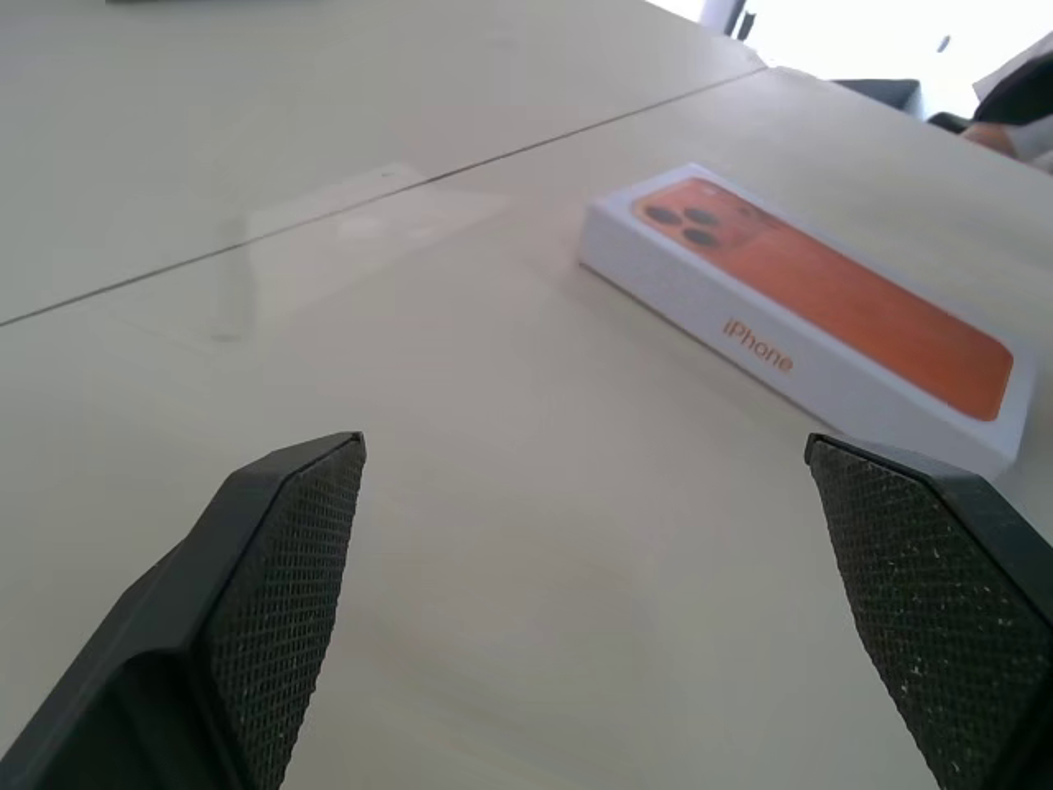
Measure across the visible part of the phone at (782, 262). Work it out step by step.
Real span: about 16.0 cm
Opposite edges: (659, 191), (1004, 390)
Span in the image = sqrt((1004 - 659)^2 + (390 - 191)^2) = 398 px
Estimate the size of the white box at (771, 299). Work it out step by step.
Real span: about 18.1 cm
Opposite edges: (594, 203), (1020, 434)
Span in the image = sqrt((1020 - 594)^2 + (434 - 203)^2) = 485 px
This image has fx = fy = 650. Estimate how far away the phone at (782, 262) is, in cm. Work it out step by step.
Depth = focal length * real span / span in the image = 650 * 16.0 / 398 = 26.1 cm
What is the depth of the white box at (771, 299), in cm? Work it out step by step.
Depth = focal length * real span / span in the image = 650 * 18.1 / 485 = 24.3 cm
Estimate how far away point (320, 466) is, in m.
0.084
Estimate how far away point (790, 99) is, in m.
0.589
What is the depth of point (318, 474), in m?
0.083
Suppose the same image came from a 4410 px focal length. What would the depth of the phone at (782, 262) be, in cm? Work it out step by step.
Depth = focal length * real span / span in the image = 4410 * 16.0 / 398 = 177.3 cm
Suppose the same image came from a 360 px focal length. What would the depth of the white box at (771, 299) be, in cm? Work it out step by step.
Depth = focal length * real span / span in the image = 360 * 18.1 / 485 = 13.4 cm
